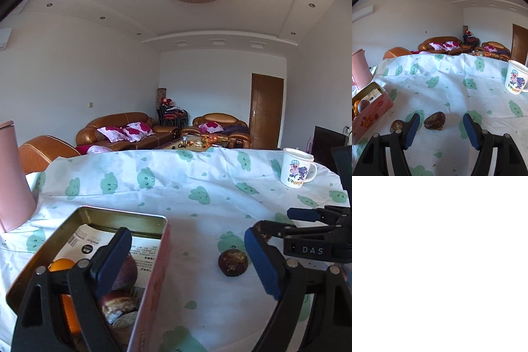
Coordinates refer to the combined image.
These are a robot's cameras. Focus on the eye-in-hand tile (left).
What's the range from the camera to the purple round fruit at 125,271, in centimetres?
Estimated at 13.6 cm.
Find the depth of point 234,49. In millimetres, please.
Its depth is about 3288 mm.
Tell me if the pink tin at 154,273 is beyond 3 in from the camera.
yes
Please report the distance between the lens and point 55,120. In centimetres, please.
About 187.8 cm from the camera.
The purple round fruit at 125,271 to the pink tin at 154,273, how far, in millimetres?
About 29 mm, straight-line.
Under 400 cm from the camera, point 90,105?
yes
